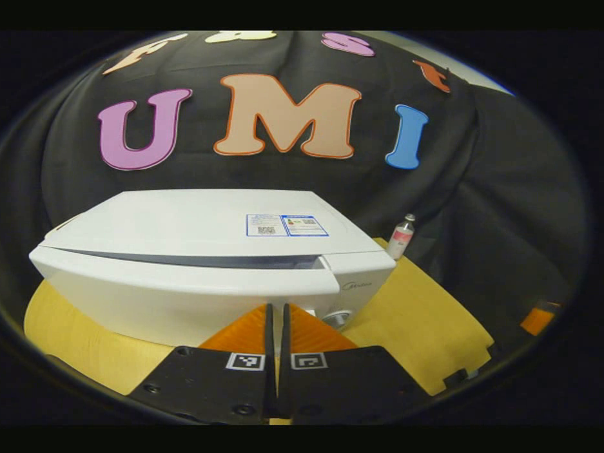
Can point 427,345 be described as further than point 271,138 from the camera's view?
No

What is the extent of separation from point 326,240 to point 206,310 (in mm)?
150

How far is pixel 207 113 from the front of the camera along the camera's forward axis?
0.389 m

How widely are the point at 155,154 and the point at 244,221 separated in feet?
1.306

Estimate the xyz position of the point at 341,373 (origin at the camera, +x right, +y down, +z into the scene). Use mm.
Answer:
(19, 70, 65)

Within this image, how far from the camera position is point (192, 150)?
42.6 cm

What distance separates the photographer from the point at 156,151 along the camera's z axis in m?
0.395

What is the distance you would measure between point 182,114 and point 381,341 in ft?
2.353

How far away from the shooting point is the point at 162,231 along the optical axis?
0.186 m

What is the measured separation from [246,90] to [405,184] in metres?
0.551

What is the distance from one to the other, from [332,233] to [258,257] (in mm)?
101

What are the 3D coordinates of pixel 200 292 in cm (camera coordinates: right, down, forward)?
(-7.5, 5.7, 13.4)

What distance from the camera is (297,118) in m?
0.455

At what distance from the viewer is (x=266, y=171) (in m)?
0.506

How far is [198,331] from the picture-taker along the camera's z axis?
6.66 inches

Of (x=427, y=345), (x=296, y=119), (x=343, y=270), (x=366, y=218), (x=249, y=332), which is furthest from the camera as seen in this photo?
(x=366, y=218)

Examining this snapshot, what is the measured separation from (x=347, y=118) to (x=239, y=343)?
571mm

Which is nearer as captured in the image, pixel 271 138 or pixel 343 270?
pixel 343 270

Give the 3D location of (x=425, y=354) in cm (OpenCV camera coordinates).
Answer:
(25.9, 28.4, 27.8)

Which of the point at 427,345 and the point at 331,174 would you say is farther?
the point at 331,174

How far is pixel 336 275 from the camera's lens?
18.7cm

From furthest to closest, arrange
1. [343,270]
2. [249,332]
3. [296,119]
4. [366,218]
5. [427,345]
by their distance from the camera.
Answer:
[366,218] → [296,119] → [427,345] → [343,270] → [249,332]

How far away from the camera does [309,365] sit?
71mm
